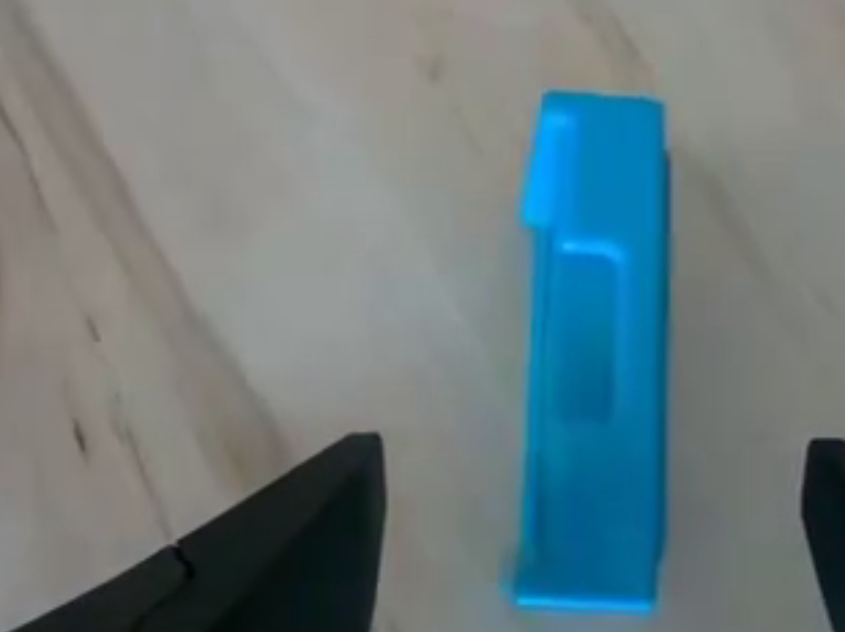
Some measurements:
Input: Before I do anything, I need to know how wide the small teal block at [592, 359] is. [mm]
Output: Roughly 16 millimetres
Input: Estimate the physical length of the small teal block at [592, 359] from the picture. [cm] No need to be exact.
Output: Roughly 6 centimetres
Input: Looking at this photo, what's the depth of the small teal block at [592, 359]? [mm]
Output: Roughly 103 millimetres
